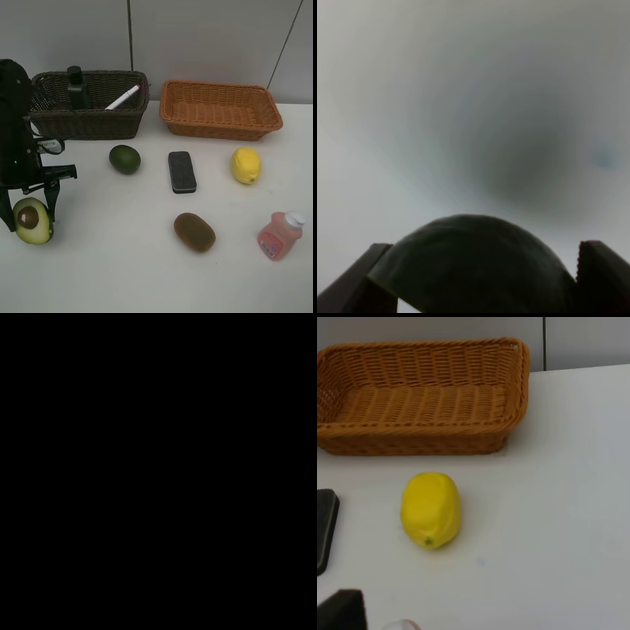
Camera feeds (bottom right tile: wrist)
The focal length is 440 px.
Query: Planning a pinch grasp: is the lemon located at [430, 508] narrower than the 10 centimetres finger gap? Answer yes or no.
Result: yes
Query: Let me know the depth of the lemon located at [430, 508].
Result: approx. 42.3 centimetres
